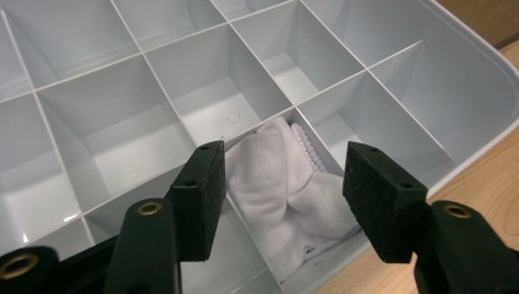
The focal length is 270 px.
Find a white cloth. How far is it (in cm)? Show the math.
Location: (290, 202)
Opposite edges: (247, 136), (323, 250)
Size in pixels = √((323 − 247)² + (250 − 136)²) = 137 px
Actual size ≈ 11.2 cm
Depth = focal length × actual size / size in pixels = 270 × 11.2 / 137 = 22.1 cm
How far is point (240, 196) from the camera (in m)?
0.214
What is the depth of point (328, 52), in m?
0.291
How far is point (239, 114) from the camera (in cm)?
29.8
